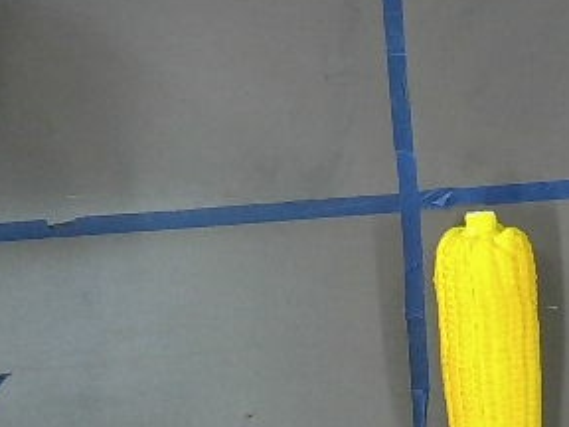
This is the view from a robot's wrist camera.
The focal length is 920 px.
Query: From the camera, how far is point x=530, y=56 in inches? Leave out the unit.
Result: 18.1
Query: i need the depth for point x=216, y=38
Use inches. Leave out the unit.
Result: 18.8
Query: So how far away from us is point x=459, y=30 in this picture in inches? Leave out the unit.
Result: 18.2
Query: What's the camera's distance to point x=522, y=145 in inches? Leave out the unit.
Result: 18.4
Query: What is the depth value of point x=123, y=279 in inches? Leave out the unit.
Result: 19.8
